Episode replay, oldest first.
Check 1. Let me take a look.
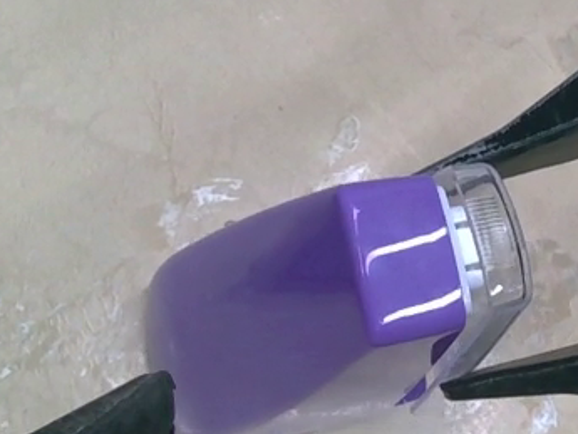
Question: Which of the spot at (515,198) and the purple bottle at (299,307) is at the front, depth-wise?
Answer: purple bottle at (299,307)

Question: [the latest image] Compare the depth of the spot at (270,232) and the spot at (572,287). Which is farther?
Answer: spot at (572,287)

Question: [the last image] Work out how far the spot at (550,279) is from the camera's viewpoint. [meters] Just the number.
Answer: 0.398

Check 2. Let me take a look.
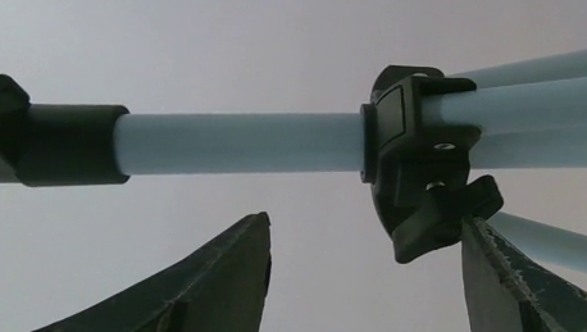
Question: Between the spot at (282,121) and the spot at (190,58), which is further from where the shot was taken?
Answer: spot at (190,58)

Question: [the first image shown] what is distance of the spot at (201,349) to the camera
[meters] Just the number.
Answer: 0.223

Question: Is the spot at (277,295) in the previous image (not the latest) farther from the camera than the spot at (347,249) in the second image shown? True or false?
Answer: False.

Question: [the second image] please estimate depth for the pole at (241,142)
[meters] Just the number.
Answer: 0.175

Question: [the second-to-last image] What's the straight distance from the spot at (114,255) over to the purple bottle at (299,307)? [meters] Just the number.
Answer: 0.189

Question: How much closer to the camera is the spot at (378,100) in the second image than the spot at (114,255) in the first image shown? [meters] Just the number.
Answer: 0.185

